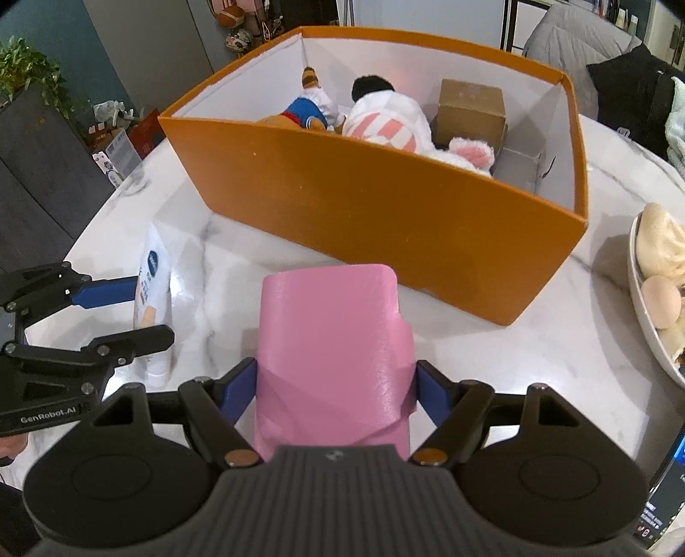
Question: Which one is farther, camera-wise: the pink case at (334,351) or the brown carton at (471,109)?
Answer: the brown carton

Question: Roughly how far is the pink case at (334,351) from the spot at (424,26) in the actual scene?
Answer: approximately 1.939 metres

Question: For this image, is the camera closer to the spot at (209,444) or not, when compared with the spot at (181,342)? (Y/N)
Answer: Y

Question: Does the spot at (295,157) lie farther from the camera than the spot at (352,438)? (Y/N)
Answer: Y

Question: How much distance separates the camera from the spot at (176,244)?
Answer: approximately 0.300 metres

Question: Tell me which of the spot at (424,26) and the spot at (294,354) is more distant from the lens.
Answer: the spot at (424,26)

